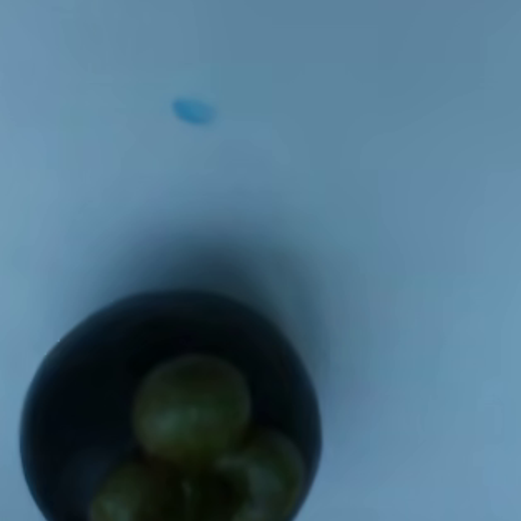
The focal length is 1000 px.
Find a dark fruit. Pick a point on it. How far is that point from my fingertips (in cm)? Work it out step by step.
Where the fingertips would meet: at (311, 512), depth: about 12.0 cm
Dark fruit: at (193, 402), depth: about 19.1 cm
Ahead = object depth - fingertip depth = 19.1 - 12.0 = 7.1 cm
Right of the fingertips: about -2.0 cm
Down from the fingertips: about -0.3 cm
Straight-line distance = sqrt(ahead^2 + right^2 + down^2) = sqrt(7.1^2 + (-2.0)^2 + (-0.3)^2) = 7.4 cm
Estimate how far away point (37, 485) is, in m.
0.213
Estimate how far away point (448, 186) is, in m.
0.239
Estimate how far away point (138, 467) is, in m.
0.196
